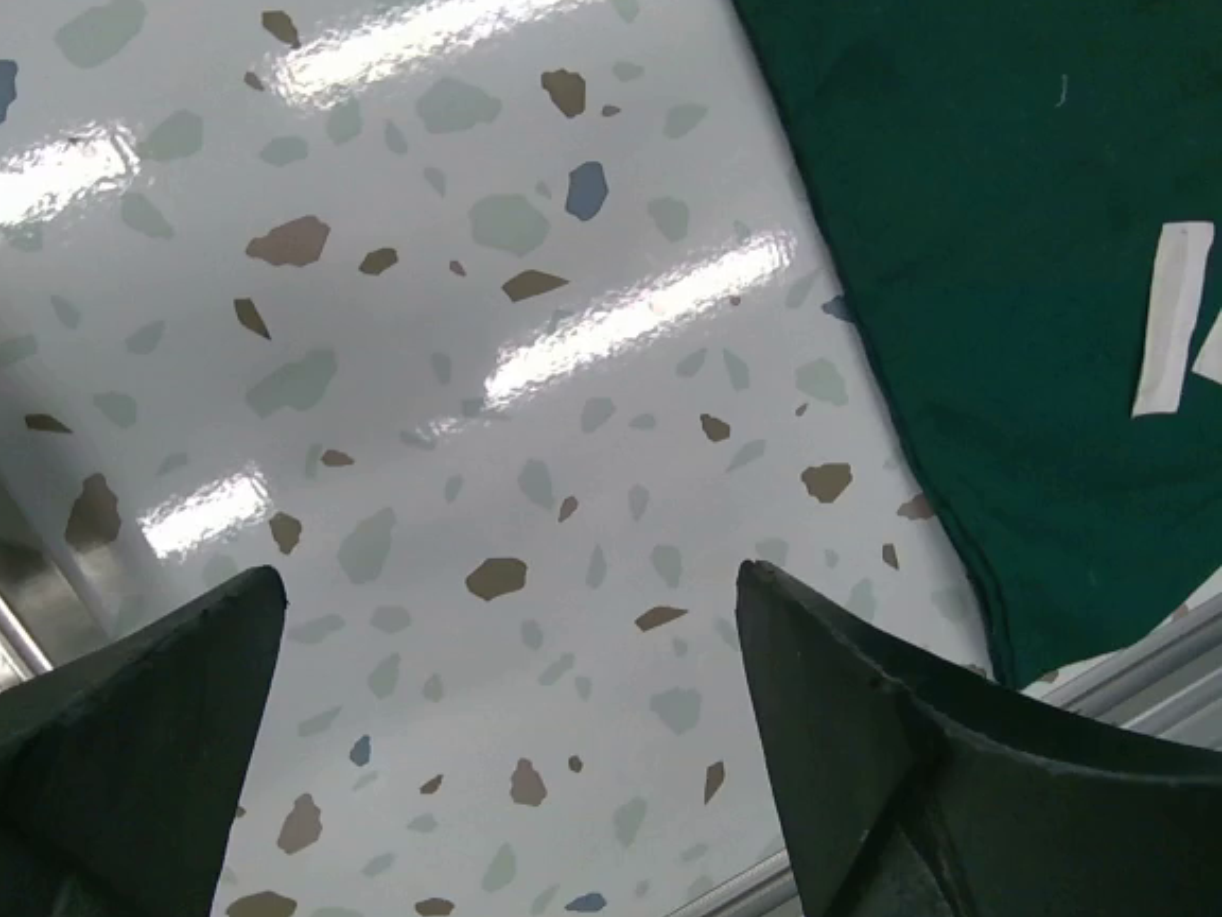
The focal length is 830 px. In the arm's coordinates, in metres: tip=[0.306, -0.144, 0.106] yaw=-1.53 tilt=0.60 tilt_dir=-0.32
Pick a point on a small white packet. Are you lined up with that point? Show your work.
Small white packet: at (1186, 240)
Spot straight below the gripper: (443, 430)
Offset right in the picture ≈ 0.264 m
Offset up in the picture ≈ 0.053 m
Picture right, in the arm's axes = (cos(yaw), sin(yaw)) = (cos(-1.53), sin(-1.53)) = (0.041, -0.999)
Picture up, in the arm's axes = (-sin(yaw), cos(yaw)) = (0.999, 0.041)
Move = offset right * picture right + offset up * picture up = 0.264 * (0.041, -0.999) + 0.053 * (0.999, 0.041) = (0.064, -0.262) m
Target = tip + move = (0.306, -0.144) + (0.064, -0.262) = (0.370, -0.406) m
Distance to move = sqrt(0.064^2 + (-0.262)^2) = 0.270 m
Lined up (within 0.02 m)? 0.270 >= 0.02, so no
